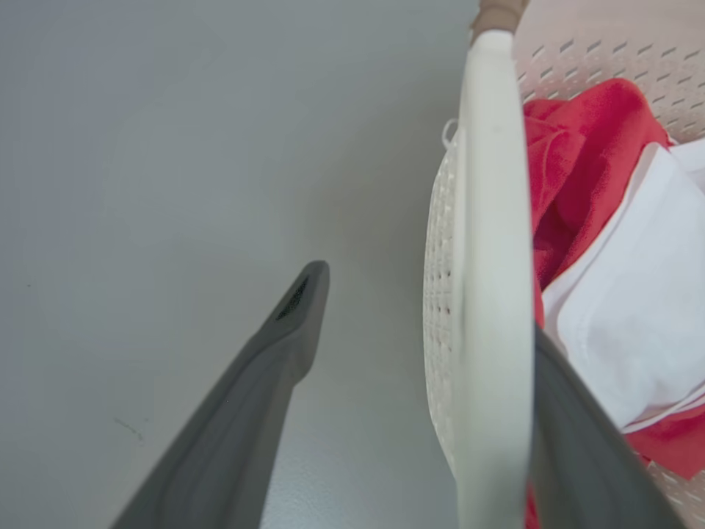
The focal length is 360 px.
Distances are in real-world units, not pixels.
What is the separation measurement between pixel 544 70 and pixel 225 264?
0.190m

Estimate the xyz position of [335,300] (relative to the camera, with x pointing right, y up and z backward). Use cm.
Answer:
(-1.0, -2.1, -21.7)

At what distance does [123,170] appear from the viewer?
21.7 cm

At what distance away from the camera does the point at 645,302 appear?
12.8 cm

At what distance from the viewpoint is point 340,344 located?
0.216m

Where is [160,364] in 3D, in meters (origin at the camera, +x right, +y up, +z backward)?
(-0.108, -0.056, -0.212)

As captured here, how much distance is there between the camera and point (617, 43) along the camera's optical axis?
0.126m

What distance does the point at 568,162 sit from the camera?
0.404 feet

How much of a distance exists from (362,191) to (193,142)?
105mm

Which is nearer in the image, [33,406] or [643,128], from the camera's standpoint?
[643,128]

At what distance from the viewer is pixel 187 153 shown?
21.9cm

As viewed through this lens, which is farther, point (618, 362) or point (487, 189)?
point (618, 362)

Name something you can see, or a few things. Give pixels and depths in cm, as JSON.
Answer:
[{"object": "white garment", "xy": [653, 294], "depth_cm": 12.8}]

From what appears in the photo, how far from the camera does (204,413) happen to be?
0.217 ft

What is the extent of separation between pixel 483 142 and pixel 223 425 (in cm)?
6.7

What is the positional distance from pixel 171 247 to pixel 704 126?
300 mm

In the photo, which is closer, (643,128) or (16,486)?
(643,128)

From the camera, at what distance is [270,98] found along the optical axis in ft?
0.729
